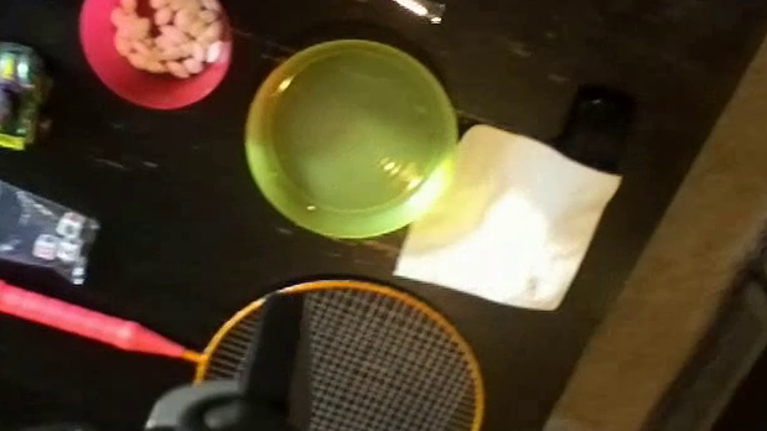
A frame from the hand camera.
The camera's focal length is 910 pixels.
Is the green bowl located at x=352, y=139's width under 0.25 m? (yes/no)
Yes

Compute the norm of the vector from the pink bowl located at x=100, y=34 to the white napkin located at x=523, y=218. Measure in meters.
0.411

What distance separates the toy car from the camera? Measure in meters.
0.769

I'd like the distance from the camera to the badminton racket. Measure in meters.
0.943

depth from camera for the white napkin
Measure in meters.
0.859

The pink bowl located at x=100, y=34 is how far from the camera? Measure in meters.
0.755

